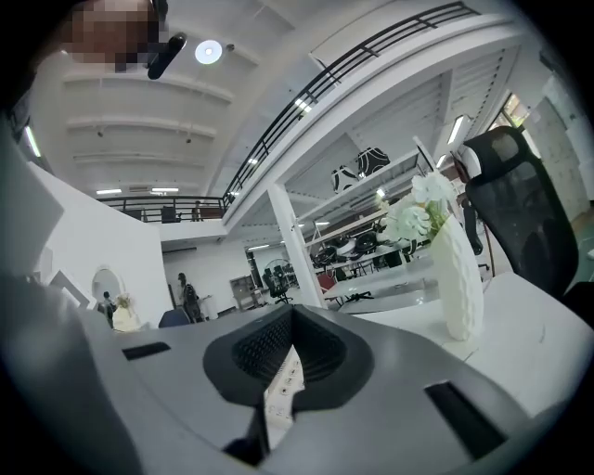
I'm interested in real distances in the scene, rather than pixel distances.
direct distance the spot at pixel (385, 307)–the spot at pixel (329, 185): 10.0 ft.
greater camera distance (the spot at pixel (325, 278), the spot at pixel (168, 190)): The spot at pixel (168, 190).
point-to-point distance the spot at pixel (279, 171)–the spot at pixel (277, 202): 1.7 ft.
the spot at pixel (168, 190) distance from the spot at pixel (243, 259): 15.8 ft.
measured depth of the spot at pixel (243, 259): 17.1 ft.
